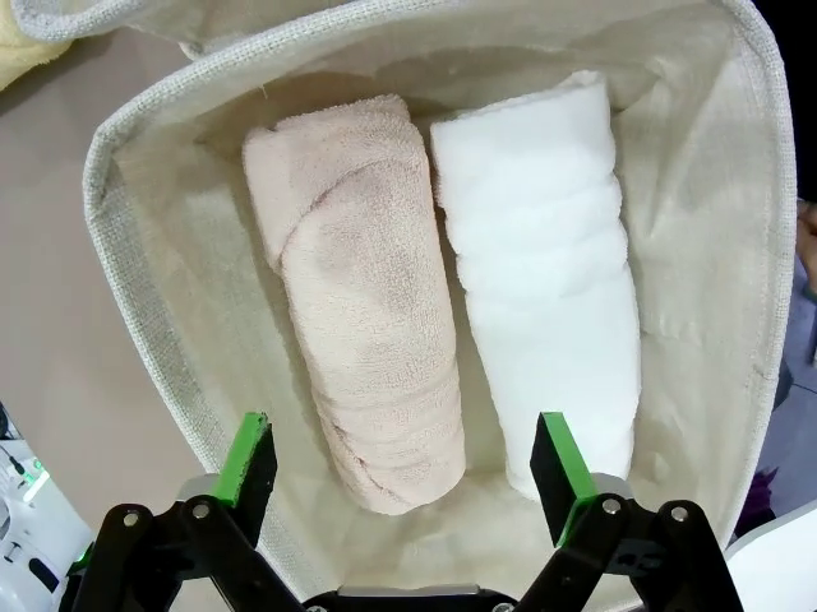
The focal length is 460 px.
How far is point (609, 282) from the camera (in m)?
0.17
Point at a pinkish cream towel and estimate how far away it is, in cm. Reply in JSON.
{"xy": [364, 293], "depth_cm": 17.9}
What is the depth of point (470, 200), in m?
0.16
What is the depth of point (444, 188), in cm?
17.0
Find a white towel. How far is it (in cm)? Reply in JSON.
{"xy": [543, 268], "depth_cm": 16.9}
